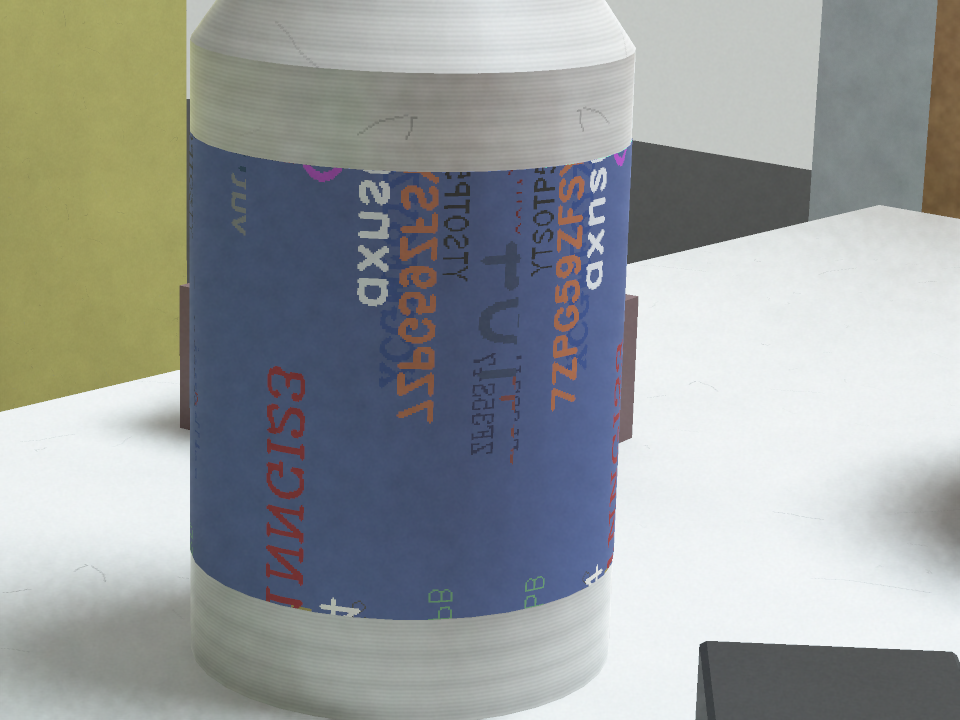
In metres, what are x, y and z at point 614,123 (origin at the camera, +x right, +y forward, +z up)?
(0.018, 0.327, 0.032)

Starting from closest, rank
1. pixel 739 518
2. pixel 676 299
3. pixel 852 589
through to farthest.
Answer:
pixel 852 589 < pixel 739 518 < pixel 676 299

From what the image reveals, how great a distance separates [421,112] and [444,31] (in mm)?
11

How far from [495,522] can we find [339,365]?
30mm

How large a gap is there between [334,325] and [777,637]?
0.09 m

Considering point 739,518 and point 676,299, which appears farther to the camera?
point 676,299

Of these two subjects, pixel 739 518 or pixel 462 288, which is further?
pixel 739 518

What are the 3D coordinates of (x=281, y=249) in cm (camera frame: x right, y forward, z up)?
(-2.6, 31.8, 1.4)

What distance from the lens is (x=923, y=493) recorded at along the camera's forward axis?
0.44 m

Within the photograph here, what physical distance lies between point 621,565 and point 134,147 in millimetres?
526

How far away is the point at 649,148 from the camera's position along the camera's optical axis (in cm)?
576.3

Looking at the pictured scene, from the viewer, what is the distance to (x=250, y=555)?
33.2cm

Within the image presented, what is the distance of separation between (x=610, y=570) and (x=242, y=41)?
0.305 ft

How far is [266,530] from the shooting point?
33.0 centimetres

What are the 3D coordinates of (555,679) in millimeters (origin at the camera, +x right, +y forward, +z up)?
(10, 339, -44)

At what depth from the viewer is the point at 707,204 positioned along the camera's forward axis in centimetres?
511.7

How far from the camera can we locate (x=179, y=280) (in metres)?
0.92

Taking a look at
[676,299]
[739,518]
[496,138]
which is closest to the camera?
[496,138]

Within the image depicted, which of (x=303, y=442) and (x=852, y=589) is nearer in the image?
(x=303, y=442)

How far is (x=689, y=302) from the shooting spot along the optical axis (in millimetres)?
575

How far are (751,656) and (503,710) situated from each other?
0.05 metres

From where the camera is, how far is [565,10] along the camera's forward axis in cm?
32.0

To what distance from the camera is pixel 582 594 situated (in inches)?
13.41
